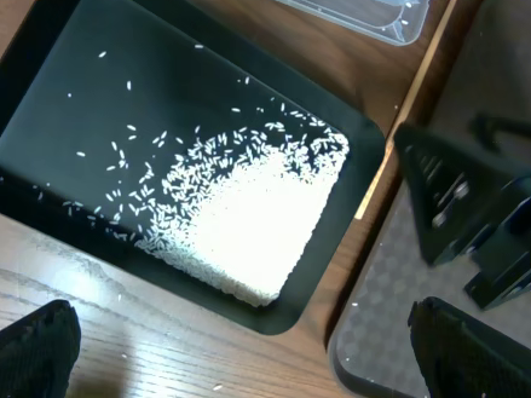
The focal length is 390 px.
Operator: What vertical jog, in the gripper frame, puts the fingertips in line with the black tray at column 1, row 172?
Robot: down by 2.0 in
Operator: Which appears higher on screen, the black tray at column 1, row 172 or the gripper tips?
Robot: the black tray at column 1, row 172
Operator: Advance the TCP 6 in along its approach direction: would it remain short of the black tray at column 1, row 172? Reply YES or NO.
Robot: YES
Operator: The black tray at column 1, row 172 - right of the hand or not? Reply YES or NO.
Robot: NO
